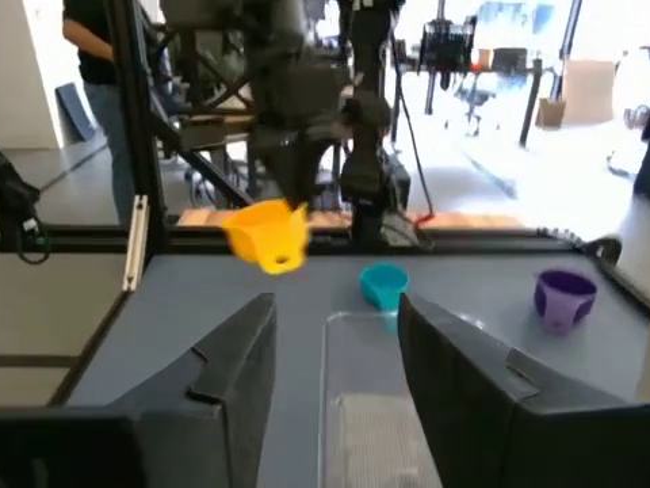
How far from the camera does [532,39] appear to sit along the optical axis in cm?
423.5

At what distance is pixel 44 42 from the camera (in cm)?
359.7

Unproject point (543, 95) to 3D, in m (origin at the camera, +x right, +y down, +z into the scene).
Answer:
(2.160, -1.466, 4.464)

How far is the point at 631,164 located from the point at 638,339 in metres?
3.99

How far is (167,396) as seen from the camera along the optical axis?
0.196 ft

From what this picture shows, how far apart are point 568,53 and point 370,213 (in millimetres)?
4473

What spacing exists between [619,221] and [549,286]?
2.92m

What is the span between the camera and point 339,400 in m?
0.48

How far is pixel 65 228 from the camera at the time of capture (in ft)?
2.51

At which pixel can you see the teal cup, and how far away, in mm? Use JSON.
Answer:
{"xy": [383, 286], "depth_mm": 659}

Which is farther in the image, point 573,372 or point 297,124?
point 573,372

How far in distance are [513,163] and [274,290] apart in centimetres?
393.2

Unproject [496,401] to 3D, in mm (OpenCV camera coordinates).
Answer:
(26, 24, 68)

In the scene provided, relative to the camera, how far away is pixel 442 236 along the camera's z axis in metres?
0.83

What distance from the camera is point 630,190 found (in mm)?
3556

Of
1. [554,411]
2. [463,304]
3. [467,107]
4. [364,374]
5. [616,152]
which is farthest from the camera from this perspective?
[467,107]

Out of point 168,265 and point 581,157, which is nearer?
point 168,265

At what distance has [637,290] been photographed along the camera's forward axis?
2.167 feet
